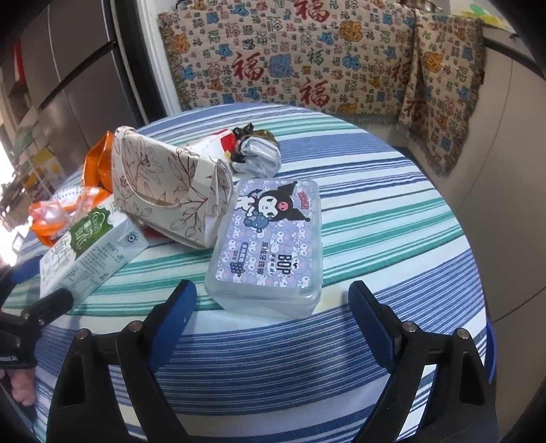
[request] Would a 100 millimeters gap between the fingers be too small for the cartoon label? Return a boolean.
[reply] False
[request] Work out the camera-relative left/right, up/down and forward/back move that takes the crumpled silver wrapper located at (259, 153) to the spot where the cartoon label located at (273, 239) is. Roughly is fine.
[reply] 11 millimeters right, 71 millimeters down, 66 millimeters back
